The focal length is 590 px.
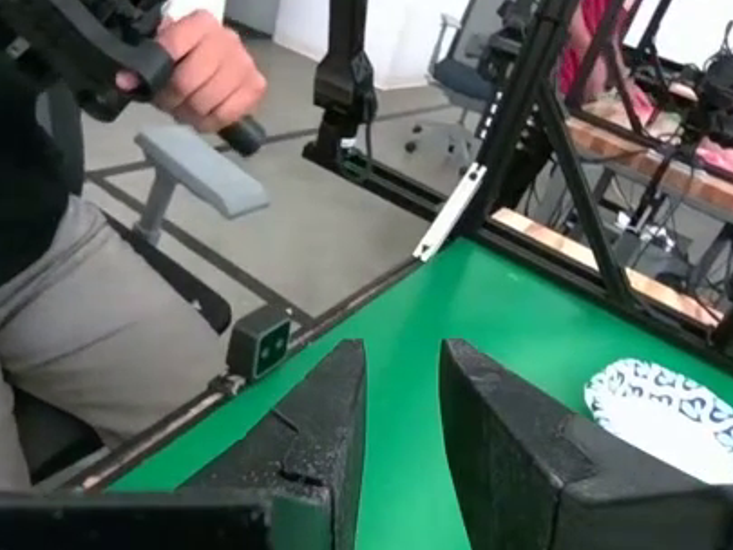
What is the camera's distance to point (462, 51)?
145.35 inches

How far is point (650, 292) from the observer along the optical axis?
0.84 meters

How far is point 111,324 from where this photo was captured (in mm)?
673

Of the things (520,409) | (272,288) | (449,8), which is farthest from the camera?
(449,8)

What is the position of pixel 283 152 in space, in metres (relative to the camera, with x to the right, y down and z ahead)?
(-0.499, -0.731, 3.532)

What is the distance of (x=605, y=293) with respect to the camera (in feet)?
2.57

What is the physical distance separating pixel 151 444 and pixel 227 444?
0.05 meters

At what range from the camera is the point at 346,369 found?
90mm

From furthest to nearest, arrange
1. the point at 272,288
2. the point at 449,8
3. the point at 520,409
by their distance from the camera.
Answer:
the point at 449,8
the point at 272,288
the point at 520,409

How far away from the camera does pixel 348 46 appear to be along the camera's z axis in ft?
2.69

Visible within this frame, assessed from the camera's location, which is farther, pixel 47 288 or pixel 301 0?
pixel 301 0

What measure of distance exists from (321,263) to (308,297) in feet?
0.94

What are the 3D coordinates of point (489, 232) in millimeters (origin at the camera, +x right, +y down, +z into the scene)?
(176, -61, 850)

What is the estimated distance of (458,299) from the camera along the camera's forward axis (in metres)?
0.69

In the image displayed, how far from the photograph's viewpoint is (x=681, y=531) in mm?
44

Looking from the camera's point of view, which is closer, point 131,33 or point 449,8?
point 131,33

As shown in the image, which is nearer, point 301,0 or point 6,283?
point 6,283

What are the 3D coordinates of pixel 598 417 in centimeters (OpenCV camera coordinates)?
(19.9, 12.2, 50.9)

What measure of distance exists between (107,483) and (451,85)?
351.6 centimetres

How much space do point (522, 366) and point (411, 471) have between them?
0.698 ft

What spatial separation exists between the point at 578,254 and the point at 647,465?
0.87m

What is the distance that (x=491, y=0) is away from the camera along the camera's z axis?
11.574 ft

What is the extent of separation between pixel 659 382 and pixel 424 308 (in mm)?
247
